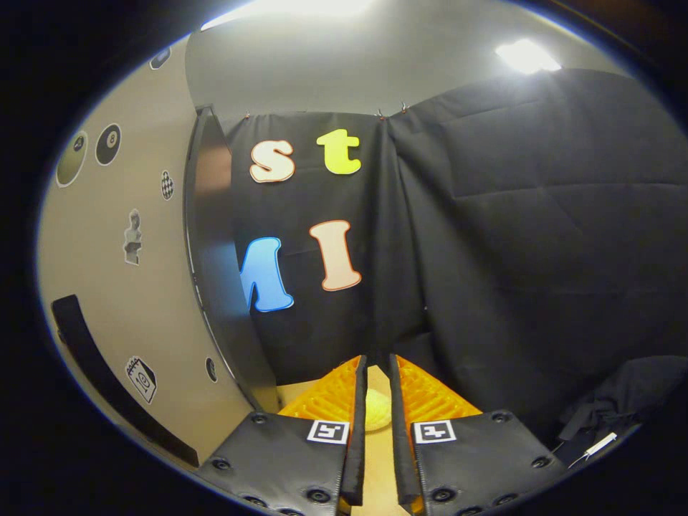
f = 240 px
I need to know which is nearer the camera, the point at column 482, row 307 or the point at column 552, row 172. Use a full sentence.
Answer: Of the point at column 482, row 307 and the point at column 552, row 172, nearest the camera position is the point at column 552, row 172.
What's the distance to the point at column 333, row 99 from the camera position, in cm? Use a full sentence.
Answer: The estimated depth of the point at column 333, row 99 from the camera is 98.7 centimeters.
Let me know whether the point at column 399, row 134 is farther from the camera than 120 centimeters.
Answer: No.
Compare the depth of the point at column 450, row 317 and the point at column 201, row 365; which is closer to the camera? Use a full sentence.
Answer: Between the point at column 450, row 317 and the point at column 201, row 365, the one closer to the camera is the point at column 201, row 365.
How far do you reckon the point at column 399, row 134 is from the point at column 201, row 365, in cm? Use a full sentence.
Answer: The point at column 399, row 134 and the point at column 201, row 365 sit about 117.6 centimeters from each other.
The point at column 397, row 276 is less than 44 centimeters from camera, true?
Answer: No.
